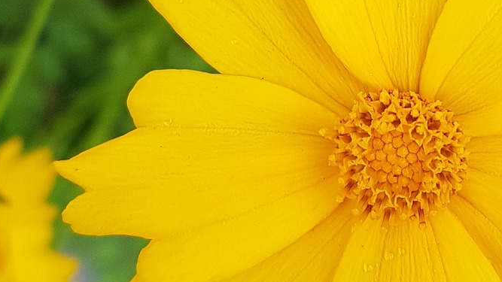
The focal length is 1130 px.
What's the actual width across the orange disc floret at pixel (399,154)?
0.4 inches
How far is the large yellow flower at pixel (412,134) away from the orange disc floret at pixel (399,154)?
0.1 inches
